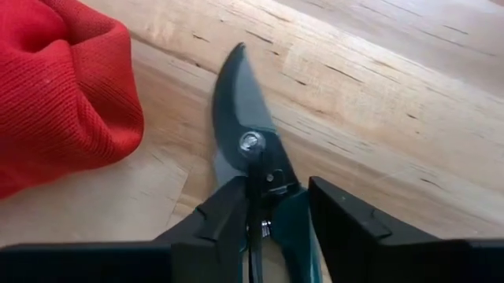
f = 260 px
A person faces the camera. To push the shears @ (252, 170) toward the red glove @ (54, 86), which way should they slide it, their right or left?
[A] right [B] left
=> [A] right
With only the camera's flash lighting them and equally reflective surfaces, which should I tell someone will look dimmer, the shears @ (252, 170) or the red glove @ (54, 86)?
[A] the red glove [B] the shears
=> [B] the shears
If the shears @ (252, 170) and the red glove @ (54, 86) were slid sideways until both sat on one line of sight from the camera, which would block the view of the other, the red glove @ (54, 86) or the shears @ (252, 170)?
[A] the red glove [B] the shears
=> [A] the red glove
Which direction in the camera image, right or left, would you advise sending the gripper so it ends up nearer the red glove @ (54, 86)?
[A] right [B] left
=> [B] left
